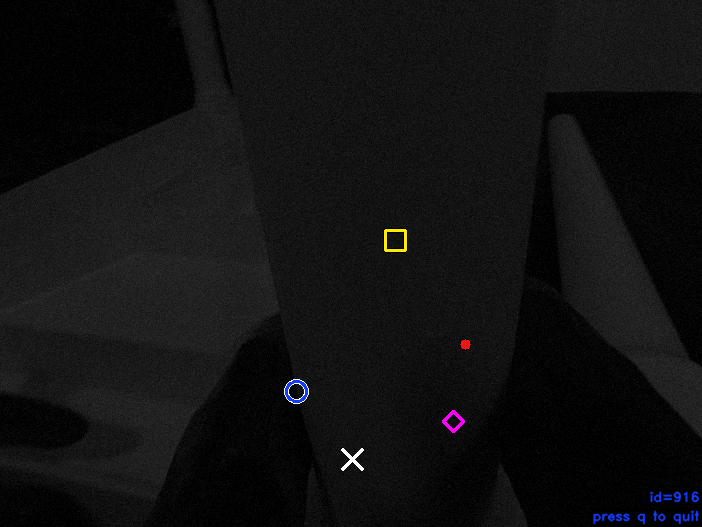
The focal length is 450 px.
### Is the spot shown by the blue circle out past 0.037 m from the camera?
yes

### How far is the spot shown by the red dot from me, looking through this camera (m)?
0.057 m

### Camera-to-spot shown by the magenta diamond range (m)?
0.061 m

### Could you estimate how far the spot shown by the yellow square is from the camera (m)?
0.052 m

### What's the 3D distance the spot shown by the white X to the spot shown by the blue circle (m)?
0.013 m

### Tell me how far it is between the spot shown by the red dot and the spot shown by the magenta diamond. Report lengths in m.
0.012 m

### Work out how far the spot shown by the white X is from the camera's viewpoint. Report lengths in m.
0.065 m

